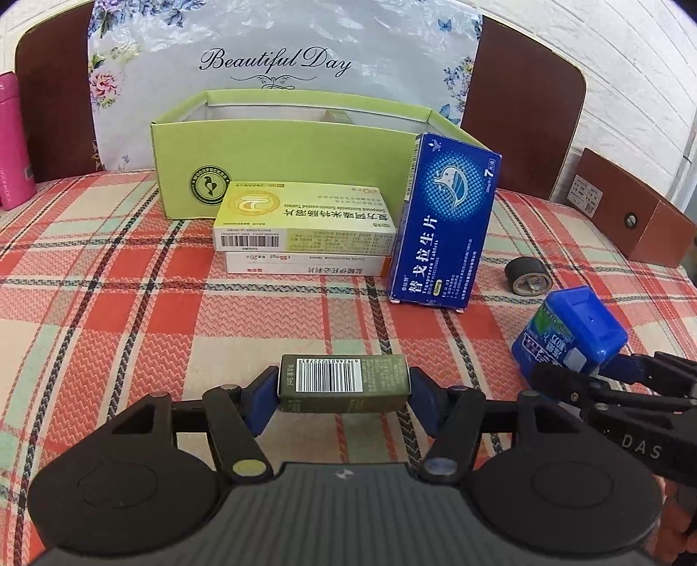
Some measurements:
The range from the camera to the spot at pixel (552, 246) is 320 mm.
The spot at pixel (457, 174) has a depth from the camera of 184 mm.
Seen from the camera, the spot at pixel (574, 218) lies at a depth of 401 mm.
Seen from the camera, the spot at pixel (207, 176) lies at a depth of 227 mm.
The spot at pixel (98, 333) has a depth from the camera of 160 mm.
